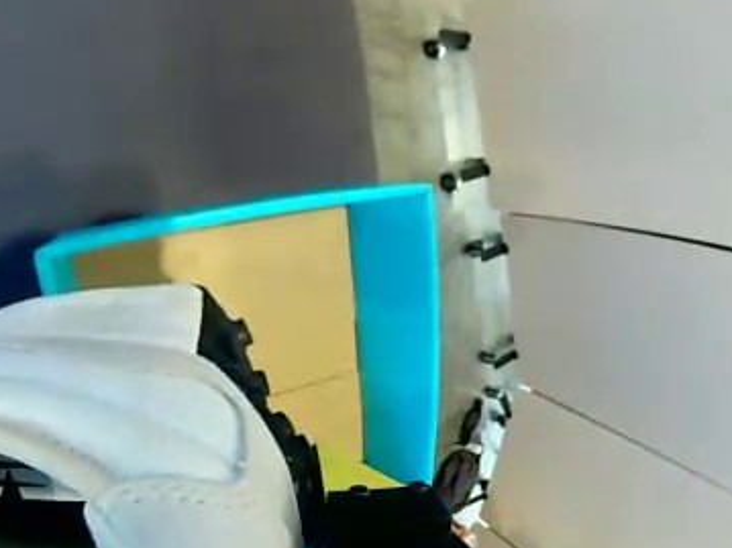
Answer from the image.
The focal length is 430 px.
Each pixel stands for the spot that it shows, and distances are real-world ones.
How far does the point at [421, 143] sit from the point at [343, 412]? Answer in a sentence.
In the real scene, the point at [343, 412] and the point at [421, 143] are separated by 46.8 inches, point to point.

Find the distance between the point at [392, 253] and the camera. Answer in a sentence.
The picture puts the point at [392, 253] at a depth of 16.2 inches.

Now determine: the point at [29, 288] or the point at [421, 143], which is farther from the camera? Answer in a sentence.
Between the point at [29, 288] and the point at [421, 143], the greater distance from the camera belongs to the point at [421, 143].

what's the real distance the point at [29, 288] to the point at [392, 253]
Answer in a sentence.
Taking depth into account, the point at [29, 288] and the point at [392, 253] are 13.7 inches apart.

